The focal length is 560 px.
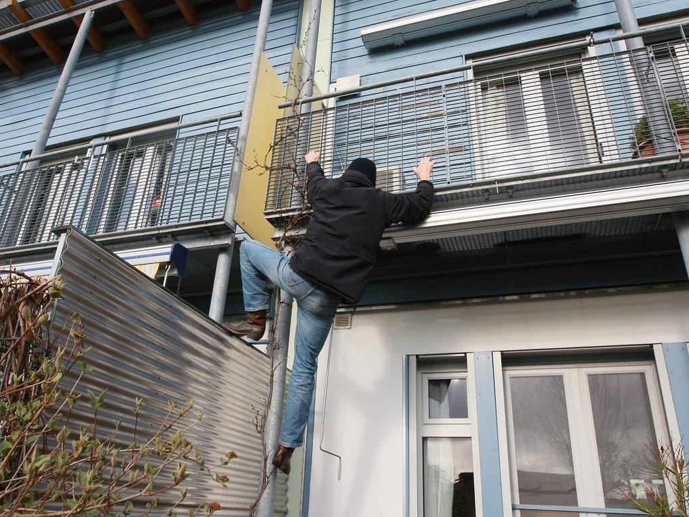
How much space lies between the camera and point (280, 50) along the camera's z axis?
786 centimetres

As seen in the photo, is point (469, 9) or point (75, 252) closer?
point (75, 252)

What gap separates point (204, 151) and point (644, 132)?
4082 mm

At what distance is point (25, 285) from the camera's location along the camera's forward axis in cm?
254

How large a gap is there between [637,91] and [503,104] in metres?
1.36

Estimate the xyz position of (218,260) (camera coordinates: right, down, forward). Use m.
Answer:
(-1.19, 0.02, 5.22)

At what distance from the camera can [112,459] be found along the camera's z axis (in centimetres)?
221

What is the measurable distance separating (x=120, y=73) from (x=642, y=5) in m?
7.41

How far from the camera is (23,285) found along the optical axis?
254 cm

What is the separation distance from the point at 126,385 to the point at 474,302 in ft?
10.6

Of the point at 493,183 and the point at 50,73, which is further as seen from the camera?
the point at 50,73

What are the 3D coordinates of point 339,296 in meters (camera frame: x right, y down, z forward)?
(-0.03, 0.25, 3.68)

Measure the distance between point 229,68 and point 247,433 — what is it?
18.2ft

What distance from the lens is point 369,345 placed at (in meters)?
5.38

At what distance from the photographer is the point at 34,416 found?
6.90 ft

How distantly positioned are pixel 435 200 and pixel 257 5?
5688mm

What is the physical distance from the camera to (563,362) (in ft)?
16.2

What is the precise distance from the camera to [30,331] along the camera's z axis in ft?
7.80

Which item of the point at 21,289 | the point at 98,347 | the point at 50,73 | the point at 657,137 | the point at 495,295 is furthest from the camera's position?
the point at 50,73

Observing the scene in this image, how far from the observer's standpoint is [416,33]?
703 cm

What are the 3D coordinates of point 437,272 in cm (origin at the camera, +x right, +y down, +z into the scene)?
(90, 14, 540)

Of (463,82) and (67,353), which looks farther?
(463,82)

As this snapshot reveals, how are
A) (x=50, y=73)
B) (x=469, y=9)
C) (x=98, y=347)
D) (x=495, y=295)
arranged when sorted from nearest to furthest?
(x=98, y=347) → (x=495, y=295) → (x=469, y=9) → (x=50, y=73)
